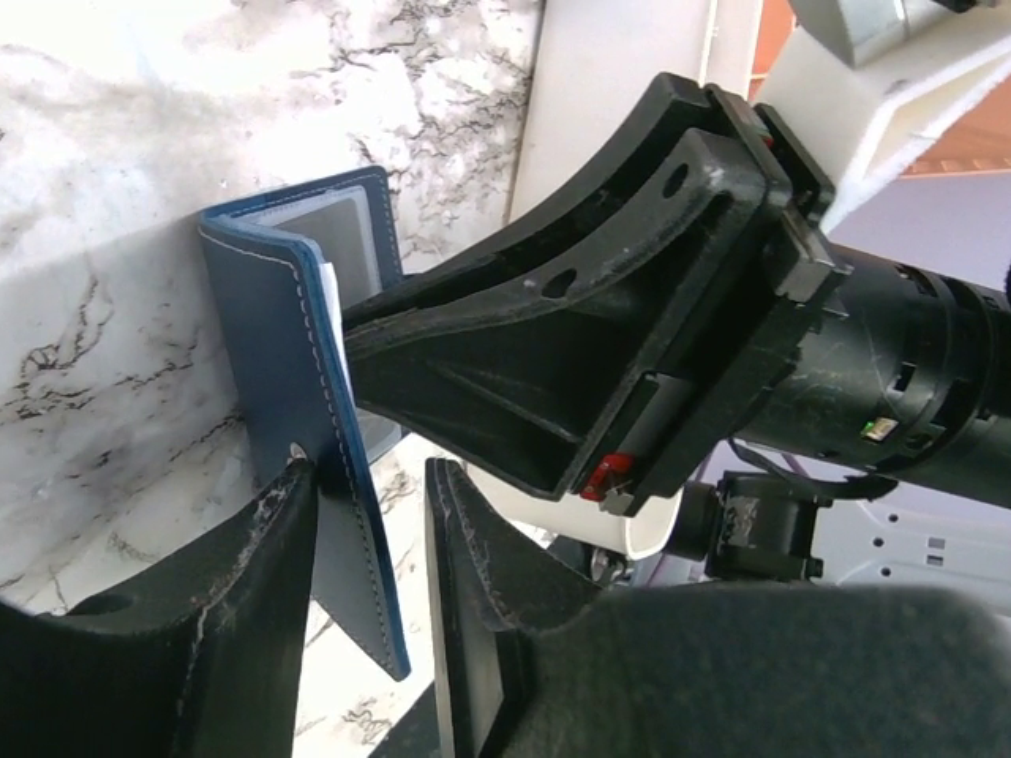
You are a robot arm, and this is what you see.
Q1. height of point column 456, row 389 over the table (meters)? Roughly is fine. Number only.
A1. 0.06

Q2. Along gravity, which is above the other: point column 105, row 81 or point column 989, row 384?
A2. point column 989, row 384

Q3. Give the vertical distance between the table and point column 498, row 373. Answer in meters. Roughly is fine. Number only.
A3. 0.07

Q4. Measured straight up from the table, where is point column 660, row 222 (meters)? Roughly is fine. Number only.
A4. 0.11

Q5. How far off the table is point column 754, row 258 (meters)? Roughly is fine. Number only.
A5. 0.13

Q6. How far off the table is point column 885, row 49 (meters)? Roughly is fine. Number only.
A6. 0.15

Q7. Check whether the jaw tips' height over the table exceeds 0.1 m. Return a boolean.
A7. false

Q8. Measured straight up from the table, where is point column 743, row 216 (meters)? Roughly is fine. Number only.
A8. 0.13

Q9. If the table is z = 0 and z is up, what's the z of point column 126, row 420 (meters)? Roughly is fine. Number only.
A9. 0.00

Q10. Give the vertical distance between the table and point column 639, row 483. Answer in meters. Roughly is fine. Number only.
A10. 0.11

